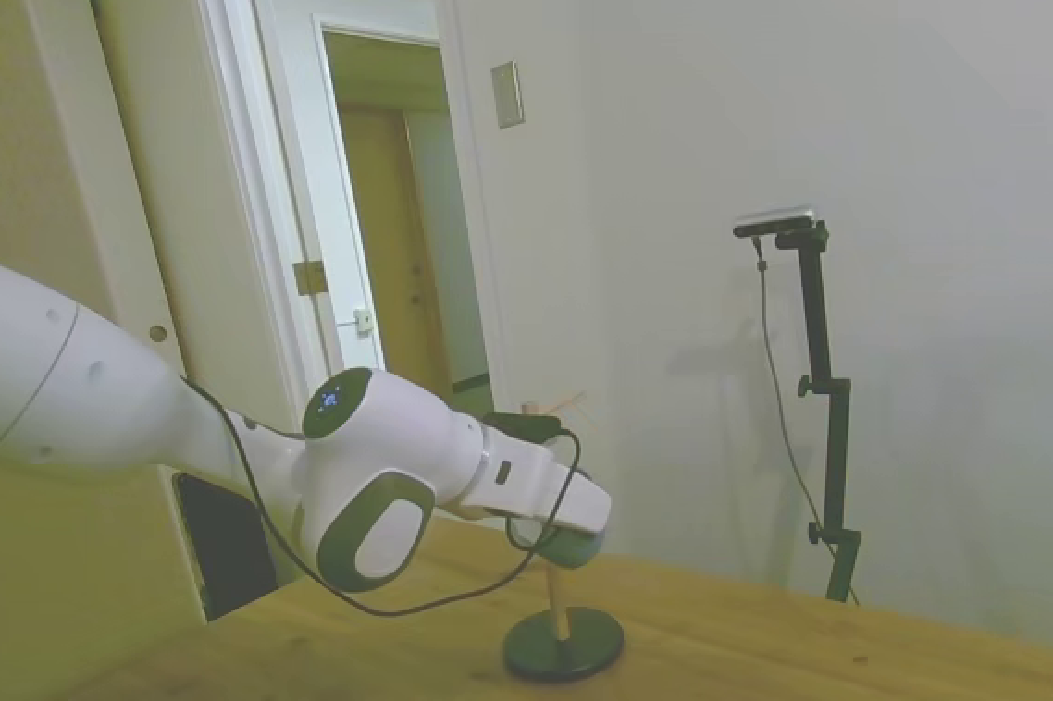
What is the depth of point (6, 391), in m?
0.392
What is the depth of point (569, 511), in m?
0.626
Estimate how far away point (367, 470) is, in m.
0.561
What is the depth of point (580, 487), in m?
0.634
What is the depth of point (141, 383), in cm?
44.4
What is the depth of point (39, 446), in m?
0.412
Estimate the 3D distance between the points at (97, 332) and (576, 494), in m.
0.375
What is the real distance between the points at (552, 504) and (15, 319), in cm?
39.3
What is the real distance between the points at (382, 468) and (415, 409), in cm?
5.3
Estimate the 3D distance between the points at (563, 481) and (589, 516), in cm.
4.3
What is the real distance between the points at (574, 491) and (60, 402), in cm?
38.0
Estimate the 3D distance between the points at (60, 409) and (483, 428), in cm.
32.1
